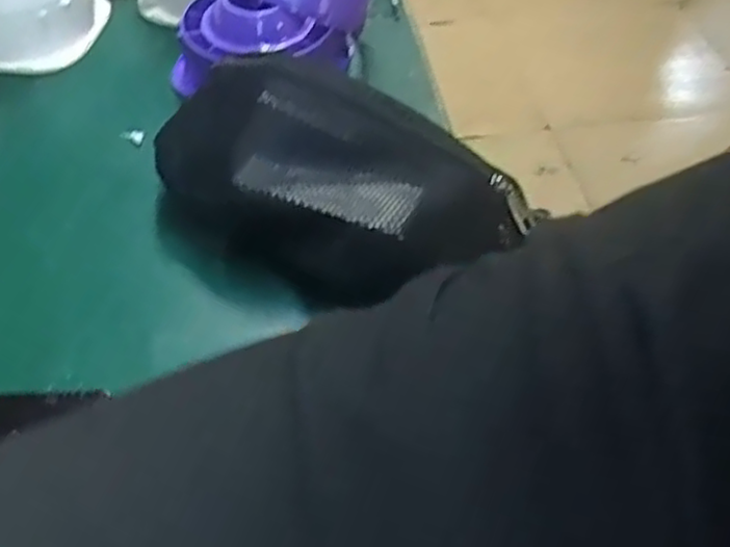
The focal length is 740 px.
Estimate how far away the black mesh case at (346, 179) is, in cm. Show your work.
Endpoints: (212, 67), (507, 251)
Actual span ~ 22.7 cm
Apparent span = sqrt((507 - 212)**2 + (251 - 67)**2) = 348 px
Distance = focal length * actual span / apparent span = 740 * 22.7 / 348 = 48.3 cm
